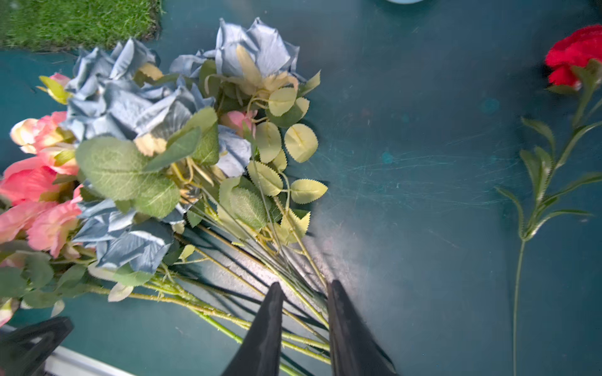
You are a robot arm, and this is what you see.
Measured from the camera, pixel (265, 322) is 8 centimeters away.
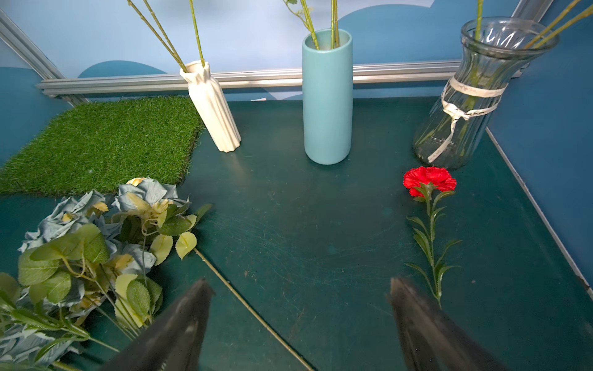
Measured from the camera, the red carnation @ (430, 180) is 35 centimeters away.
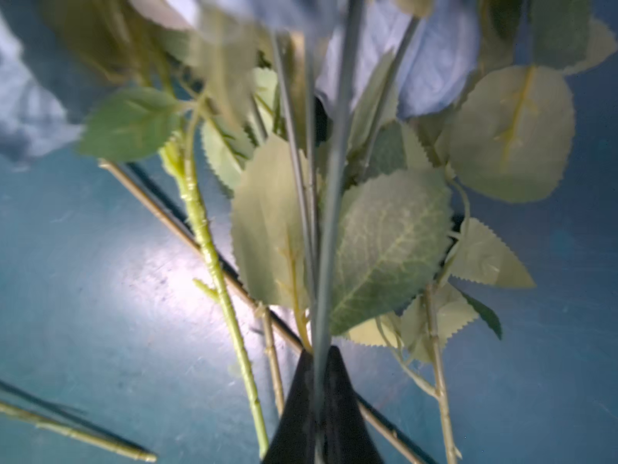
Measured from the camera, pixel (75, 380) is 15 centimeters away.
